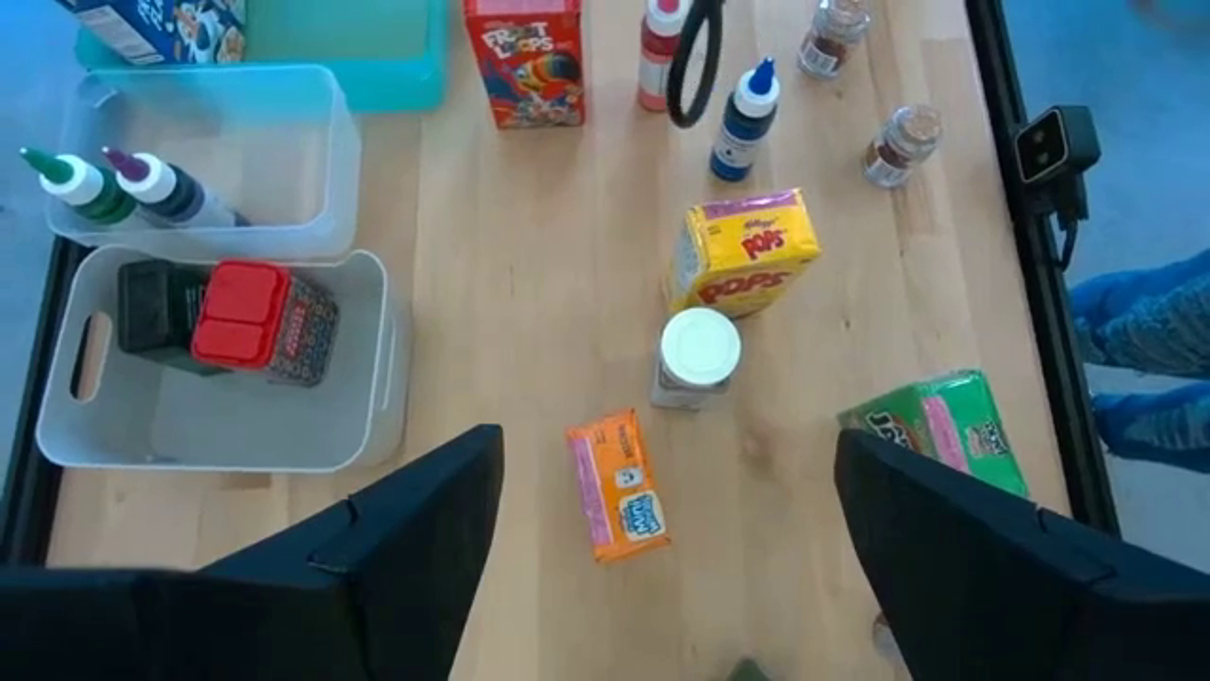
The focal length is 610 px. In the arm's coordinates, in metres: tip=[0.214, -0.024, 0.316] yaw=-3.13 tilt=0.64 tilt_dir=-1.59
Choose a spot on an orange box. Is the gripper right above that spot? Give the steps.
Orange box: pixel (619, 502)
Spot straight below the gripper: (623, 503)
Offset right in the image ≈ -0.002 m
Offset up in the image ≈ 0.000 m
Image right, in the arm's axes = (cos(yaw), sin(yaw)) = (cos(-3.13), sin(-3.13)) = (-1.000, -0.012)
Image up, in the arm's axes = (-sin(yaw), cos(yaw)) = (0.012, -1.000)
Move = offset right × image right + offset up × image up = -0.002 × (-1.000, -0.012) + 0.000 × (0.012, -1.000) = (0.002, 0.000) m
New position = tip + move = (0.214, -0.024) + (0.002, 0.000) = (0.216, -0.024) m
Distance to move = √(0.002² + 0.000²) = 0.002 m
Lined up (within 0.02 m)? 0.002 < 0.02, so yes
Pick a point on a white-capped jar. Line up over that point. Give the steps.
White-capped jar: pixel (700, 350)
Spot straight below the gripper: (623, 503)
Offset right in the image ≈ 0.045 m
Offset up in the image ≈ 0.083 m
Image right, in the arm's axes = (cos(yaw), sin(yaw)) = (cos(-3.13), sin(-3.13)) = (-1.000, -0.012)
Image up, in the arm's axes = (-sin(yaw), cos(yaw)) = (0.012, -1.000)
Move = offset right × image right + offset up × image up = 0.045 × (-1.000, -0.012) + 0.083 × (0.012, -1.000) = (-0.044, -0.084) m
New position = tip + move = (0.214, -0.024) + (-0.044, -0.084) = (0.170, -0.108) m
Distance to move = √((-0.044)² + (-0.084)²) = 0.095 m
Lined up already (within 0.02 m)? 0.095 ≥ 0.02, so no
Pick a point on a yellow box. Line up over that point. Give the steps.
Yellow box: pixel (745, 244)
Spot straight below the gripper: (623, 503)
Offset right in the image ≈ 0.070 m
Offset up in the image ≈ 0.138 m
Image right, in the arm's axes = (cos(yaw), sin(yaw)) = (cos(-3.13), sin(-3.13)) = (-1.000, -0.012)
Image up, in the arm's axes = (-sin(yaw), cos(yaw)) = (0.012, -1.000)
Move = offset right × image right + offset up × image up = 0.070 × (-1.000, -0.012) + 0.138 × (0.012, -1.000) = (-0.068, -0.139) m
New position = tip + move = (0.214, -0.024) + (-0.068, -0.139) = (0.146, -0.163) m
Distance to move = √((-0.068)² + (-0.139)²) = 0.155 m
Lined up already (within 0.02 m)? 0.155 ≥ 0.02, so no
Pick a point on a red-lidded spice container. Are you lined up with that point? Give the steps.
Red-lidded spice container: pixel (271, 314)
Spot straight below the gripper: (623, 503)
Offset right in the image ≈ -0.212 m
Offset up in the image ≈ 0.112 m
Image right, in the arm's axes = (cos(yaw), sin(yaw)) = (cos(-3.13), sin(-3.13)) = (-1.000, -0.012)
Image up, in the arm's axes = (-sin(yaw), cos(yaw)) = (0.012, -1.000)
Move = offset right × image right + offset up × image up = -0.212 × (-1.000, -0.012) + 0.112 × (0.012, -1.000) = (0.213, -0.109) m
New position = tip + move = (0.214, -0.024) + (0.213, -0.109) = (0.427, -0.133) m
Distance to move = √(0.213² + (-0.109)²) = 0.239 m
Lined up (within 0.02 m)? 0.239 ≥ 0.02, so no
